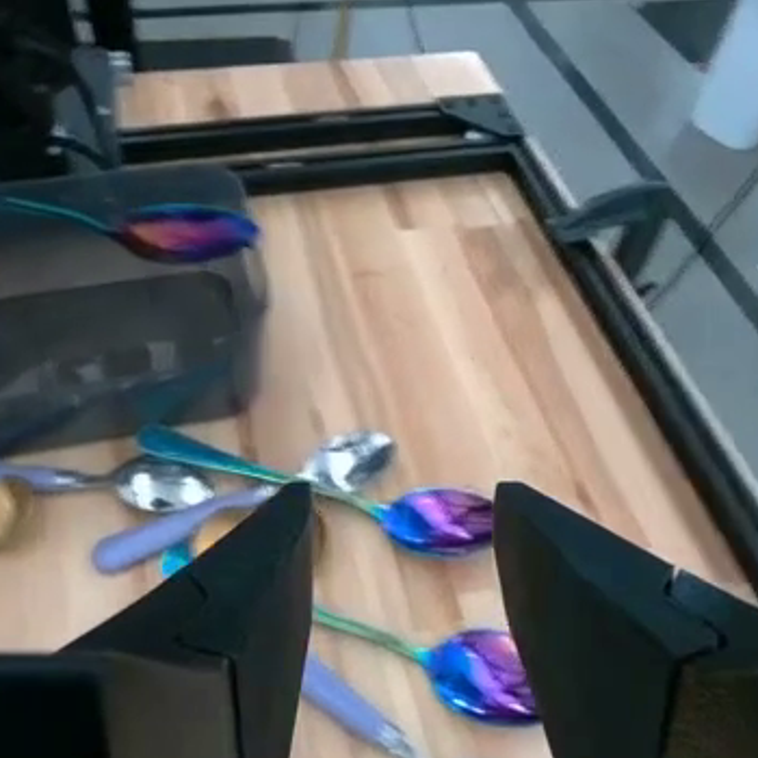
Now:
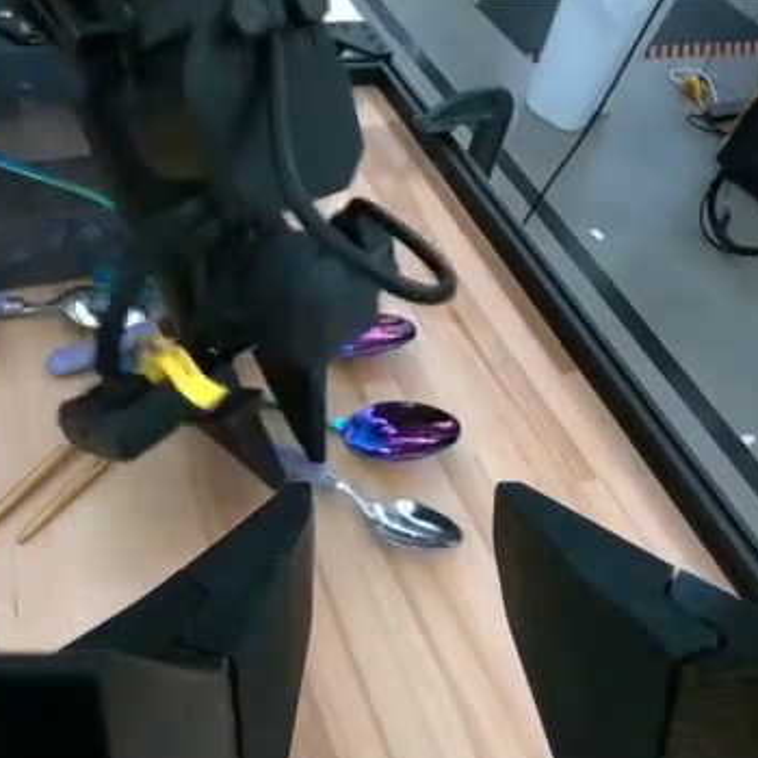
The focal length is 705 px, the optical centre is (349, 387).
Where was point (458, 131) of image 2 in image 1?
[601, 235]
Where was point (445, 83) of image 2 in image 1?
[597, 101]
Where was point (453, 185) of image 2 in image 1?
[588, 301]
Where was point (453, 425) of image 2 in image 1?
hidden
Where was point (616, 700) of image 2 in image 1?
on the gripper
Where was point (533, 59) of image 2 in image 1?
[703, 69]
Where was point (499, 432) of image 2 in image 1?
hidden
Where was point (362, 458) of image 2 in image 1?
[446, 704]
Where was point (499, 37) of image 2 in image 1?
[662, 46]
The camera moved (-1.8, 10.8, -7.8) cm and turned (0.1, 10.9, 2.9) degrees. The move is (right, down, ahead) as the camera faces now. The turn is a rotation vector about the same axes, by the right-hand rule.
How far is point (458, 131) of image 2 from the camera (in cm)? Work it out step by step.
In image 1: (601, 235)
Lens distortion: small
With the camera's turn undone = (601, 235) rotated by (-0.1, -10.9, -2.9) degrees = (450, 235)
Parallax in y = 235 - 131 = 104 px
Pixels from centre = 235 - 387 = -152 px
Depth = (focal length * move down - pixels from centre * move ahead) / parallax = (705 * 10.8 - (-152) * (-7.8)) / 104 = (7614 - 1185.6) / 104 = 6428.4 / 104 = 61.8 cm
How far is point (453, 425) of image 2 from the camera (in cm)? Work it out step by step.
In image 1: hidden, so can't triangulate
Estimated depth ~ 40.7 cm
